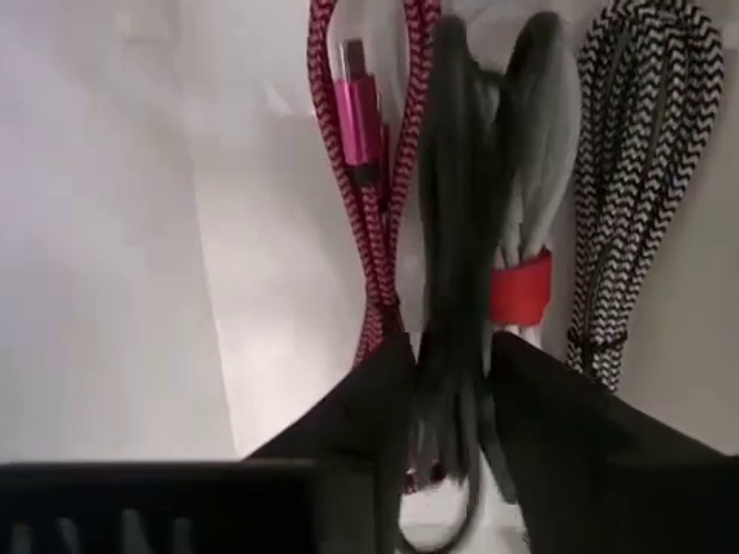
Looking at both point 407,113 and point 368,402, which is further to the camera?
point 407,113

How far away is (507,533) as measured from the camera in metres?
0.175

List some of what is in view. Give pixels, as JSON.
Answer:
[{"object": "black cable", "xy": [448, 231]}]

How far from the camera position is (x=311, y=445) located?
0.062 meters

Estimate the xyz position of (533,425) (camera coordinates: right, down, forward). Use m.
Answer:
(0.026, 0.024, 0.079)

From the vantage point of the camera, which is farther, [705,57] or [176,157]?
[176,157]

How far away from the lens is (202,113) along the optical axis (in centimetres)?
13.4

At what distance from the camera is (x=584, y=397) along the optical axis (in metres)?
0.072

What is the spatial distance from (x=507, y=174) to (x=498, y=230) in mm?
12

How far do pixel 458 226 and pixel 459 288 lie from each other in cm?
1.3

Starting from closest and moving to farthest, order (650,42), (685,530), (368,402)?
(685,530), (368,402), (650,42)

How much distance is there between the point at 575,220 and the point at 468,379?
0.048 metres

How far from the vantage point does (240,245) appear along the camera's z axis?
15.1cm

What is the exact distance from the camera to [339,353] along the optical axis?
0.520ft

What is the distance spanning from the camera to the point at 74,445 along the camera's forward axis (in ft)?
0.364

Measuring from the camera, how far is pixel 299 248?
149mm

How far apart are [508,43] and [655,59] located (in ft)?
0.098

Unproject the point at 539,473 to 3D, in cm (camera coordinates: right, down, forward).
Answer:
(2.7, 3.1, 7.7)
